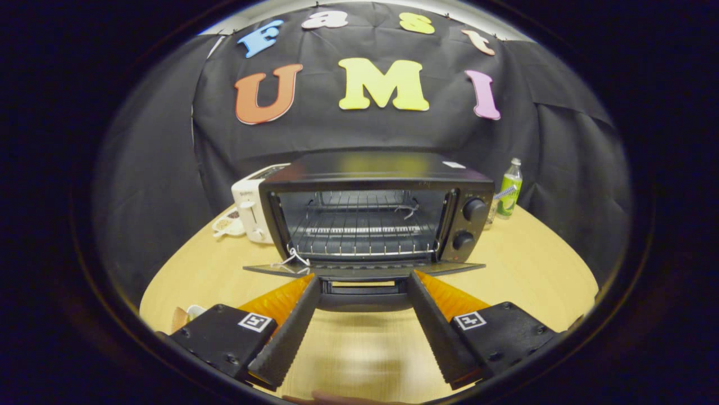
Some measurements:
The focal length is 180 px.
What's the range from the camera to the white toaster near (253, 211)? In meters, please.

about 0.314 m

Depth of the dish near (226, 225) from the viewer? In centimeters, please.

about 39.3 cm

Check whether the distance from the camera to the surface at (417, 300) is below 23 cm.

yep

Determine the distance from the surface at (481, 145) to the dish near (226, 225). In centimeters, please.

about 99.3 cm

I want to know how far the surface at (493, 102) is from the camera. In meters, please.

about 0.525 m

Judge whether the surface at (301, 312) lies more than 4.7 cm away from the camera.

yep

